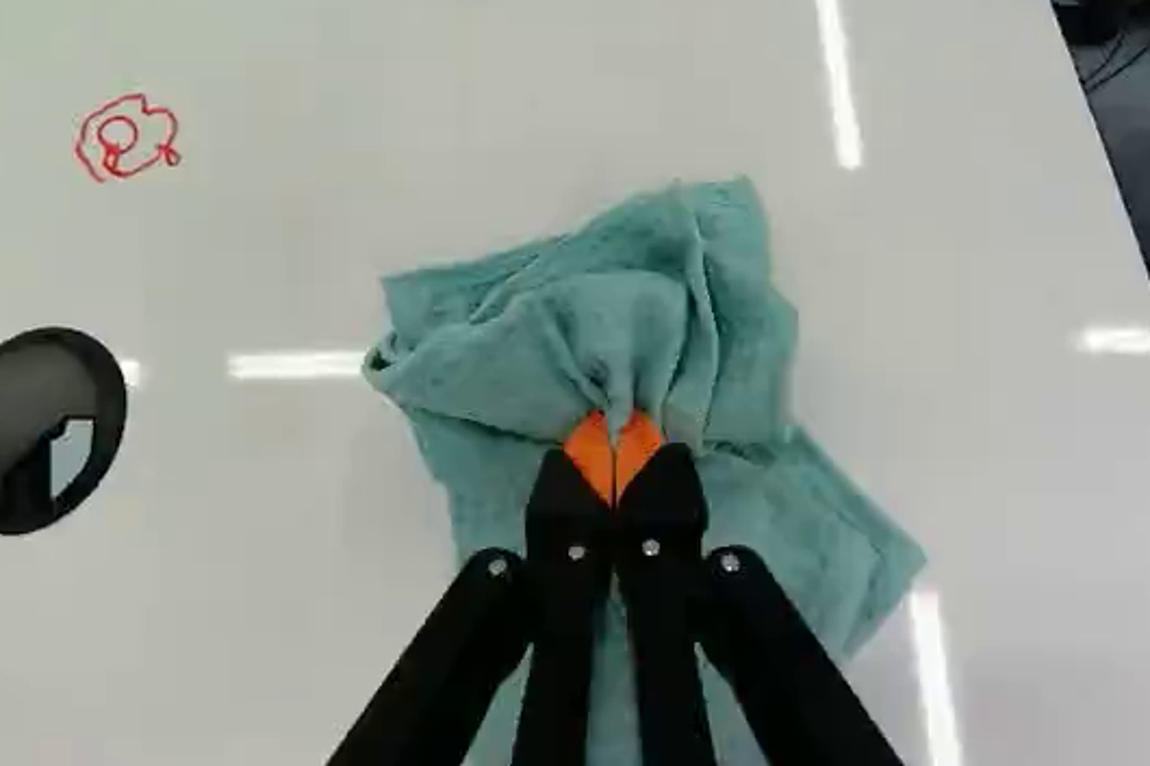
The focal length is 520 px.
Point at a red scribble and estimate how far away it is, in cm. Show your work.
Position in the image: (120, 137)
Edge pixels: (75, 149), (176, 123)
Span in pixels = √((176 - 75)² + (149 - 123)²) = 104 px
True span ≈ 5.4 cm
Depth = focal length · true span / span in pixels = 520 · 5.4 / 104 = 27.0 cm
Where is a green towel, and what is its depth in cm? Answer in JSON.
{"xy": [591, 324], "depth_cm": 16.1}
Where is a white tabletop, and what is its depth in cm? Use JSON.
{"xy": [222, 667], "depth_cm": 19.6}
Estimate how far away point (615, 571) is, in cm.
13.0
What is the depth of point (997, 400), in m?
0.218
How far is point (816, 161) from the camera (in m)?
0.246
